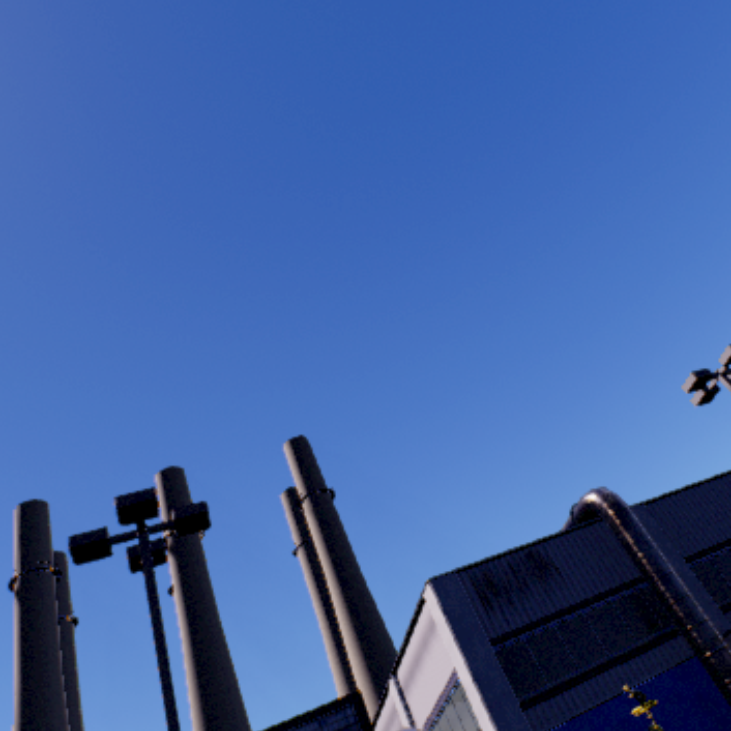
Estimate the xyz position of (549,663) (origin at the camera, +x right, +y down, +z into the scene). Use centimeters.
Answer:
(572, 899, 2051)

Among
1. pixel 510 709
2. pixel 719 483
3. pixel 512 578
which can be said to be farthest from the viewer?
pixel 719 483

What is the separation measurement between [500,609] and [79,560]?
1329 centimetres

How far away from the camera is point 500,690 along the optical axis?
19.6 metres

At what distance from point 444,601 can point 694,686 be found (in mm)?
8049

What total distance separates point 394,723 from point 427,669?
6.84 meters

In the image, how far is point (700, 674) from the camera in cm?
2058

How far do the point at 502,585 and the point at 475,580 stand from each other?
90 centimetres

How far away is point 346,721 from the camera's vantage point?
28666 mm

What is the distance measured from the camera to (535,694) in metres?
19.8

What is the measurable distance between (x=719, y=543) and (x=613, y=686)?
7.33m

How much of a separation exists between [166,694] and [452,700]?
1379 centimetres

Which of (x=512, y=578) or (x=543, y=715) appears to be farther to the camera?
(x=512, y=578)

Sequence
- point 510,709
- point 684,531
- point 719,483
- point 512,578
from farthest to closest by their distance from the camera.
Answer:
1. point 719,483
2. point 684,531
3. point 512,578
4. point 510,709

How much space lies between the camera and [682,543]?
23644 millimetres

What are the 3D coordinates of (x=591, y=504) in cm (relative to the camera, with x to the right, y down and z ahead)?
(830, 497, 2383)

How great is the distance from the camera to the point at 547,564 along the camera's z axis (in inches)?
889

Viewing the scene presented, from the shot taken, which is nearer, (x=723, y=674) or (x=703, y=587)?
(x=723, y=674)

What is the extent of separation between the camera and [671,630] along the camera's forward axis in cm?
2142

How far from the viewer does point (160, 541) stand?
13.9m

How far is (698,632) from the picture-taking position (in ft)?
66.5

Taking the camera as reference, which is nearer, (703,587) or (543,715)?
(543,715)

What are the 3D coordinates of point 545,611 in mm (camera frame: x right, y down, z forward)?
(5883, 7811, 21454)
